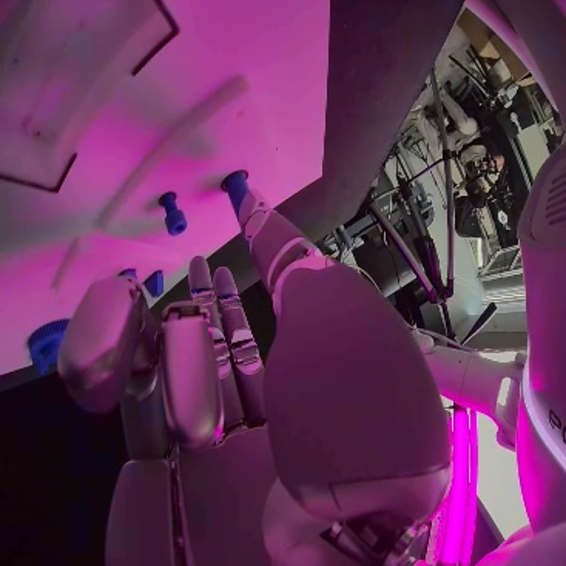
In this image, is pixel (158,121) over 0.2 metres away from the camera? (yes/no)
No
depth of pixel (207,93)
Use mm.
About 82 millimetres
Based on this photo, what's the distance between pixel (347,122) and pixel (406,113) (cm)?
About 9.9 centimetres
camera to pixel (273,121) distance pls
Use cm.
About 12.4 centimetres
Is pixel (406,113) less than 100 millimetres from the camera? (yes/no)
No
